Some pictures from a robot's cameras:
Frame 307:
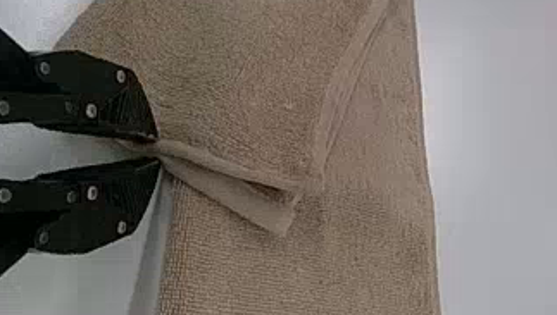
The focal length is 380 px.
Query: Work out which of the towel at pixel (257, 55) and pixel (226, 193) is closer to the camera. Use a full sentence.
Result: Out of the towel at pixel (257, 55) and pixel (226, 193), closest to the camera is pixel (226, 193).
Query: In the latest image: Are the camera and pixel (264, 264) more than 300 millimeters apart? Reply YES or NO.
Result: NO
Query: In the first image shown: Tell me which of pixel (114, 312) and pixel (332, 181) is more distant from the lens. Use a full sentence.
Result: Between pixel (332, 181) and pixel (114, 312), the one that lies farther from the camera is pixel (332, 181).
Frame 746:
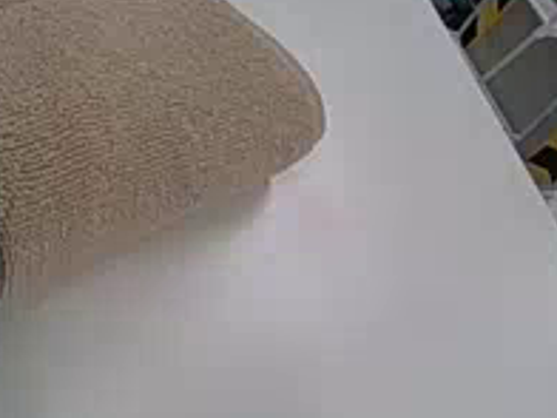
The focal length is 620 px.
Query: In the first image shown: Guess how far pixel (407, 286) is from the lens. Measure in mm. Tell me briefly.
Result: The camera depth at pixel (407, 286) is 226 millimeters.
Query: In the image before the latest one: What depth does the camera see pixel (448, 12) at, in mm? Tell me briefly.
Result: The camera sees pixel (448, 12) at a depth of 357 millimeters.
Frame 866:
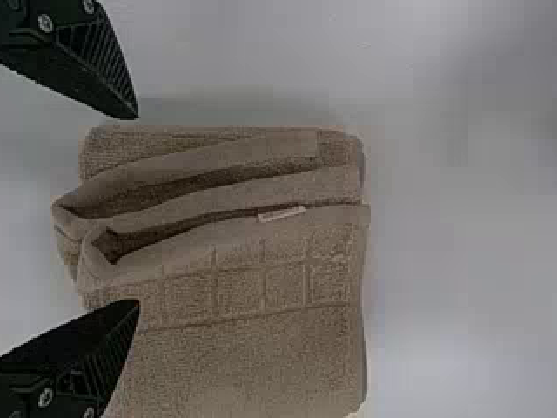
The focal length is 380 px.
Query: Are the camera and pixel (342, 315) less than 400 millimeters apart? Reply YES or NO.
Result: YES
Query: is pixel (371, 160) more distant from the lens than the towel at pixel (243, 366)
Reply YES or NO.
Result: YES
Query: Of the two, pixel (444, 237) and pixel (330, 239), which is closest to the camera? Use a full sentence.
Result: When pixel (444, 237) and pixel (330, 239) are compared by distance to the camera, the closer is pixel (330, 239).
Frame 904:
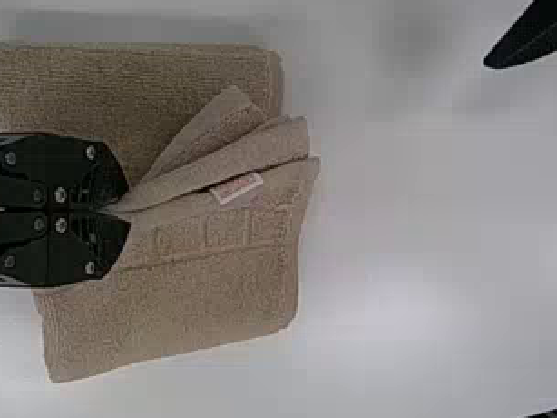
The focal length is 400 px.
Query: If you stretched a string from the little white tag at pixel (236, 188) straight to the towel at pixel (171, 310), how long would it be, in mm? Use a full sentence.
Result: The actual distance between the little white tag at pixel (236, 188) and the towel at pixel (171, 310) is close to 94 millimeters.
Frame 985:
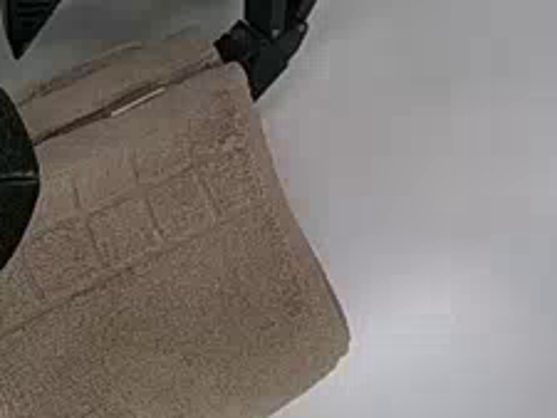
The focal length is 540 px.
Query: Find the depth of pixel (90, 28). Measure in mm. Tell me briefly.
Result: Pixel (90, 28) has a depth from the camera of 253 millimeters.
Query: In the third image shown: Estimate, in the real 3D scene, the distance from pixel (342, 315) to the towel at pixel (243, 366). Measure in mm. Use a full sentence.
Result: The towel at pixel (243, 366) lies at a distance from pixel (342, 315) of about 71 millimeters.
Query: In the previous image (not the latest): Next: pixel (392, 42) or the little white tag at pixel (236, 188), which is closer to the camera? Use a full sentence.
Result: Between pixel (392, 42) and the little white tag at pixel (236, 188), the one closer to the camera is the little white tag at pixel (236, 188).
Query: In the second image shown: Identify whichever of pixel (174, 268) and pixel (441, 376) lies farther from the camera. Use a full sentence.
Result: Depth comparison of pixel (174, 268) and pixel (441, 376): the farther is pixel (441, 376).
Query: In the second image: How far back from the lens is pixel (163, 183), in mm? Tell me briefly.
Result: The camera is separated from pixel (163, 183) by 249 millimeters.
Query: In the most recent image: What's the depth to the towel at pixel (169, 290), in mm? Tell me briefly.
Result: The towel at pixel (169, 290) sits 254 millimeters from the camera.
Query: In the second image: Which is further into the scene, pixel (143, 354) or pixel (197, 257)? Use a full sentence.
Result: Measured from the camera, the farther of pixel (143, 354) and pixel (197, 257) is pixel (197, 257).
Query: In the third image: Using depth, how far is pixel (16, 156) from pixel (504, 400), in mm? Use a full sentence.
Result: Measured in 3D, the distance from pixel (16, 156) to pixel (504, 400) is 440 millimeters.
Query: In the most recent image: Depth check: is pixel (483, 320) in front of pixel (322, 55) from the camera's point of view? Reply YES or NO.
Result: NO
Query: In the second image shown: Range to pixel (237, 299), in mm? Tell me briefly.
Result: In camera coordinates, pixel (237, 299) has a depth of 255 millimeters.
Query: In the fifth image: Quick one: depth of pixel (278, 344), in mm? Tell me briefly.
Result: The camera is separated from pixel (278, 344) by 288 millimeters.
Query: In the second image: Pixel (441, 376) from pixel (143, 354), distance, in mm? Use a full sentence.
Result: The actual distance between pixel (441, 376) and pixel (143, 354) is close to 147 millimeters.
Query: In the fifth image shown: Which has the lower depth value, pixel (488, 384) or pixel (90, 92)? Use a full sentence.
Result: Pixel (488, 384) and pixel (90, 92) differ in depth, and the closer of them is pixel (90, 92).
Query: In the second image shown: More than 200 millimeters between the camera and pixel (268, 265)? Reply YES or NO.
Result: YES
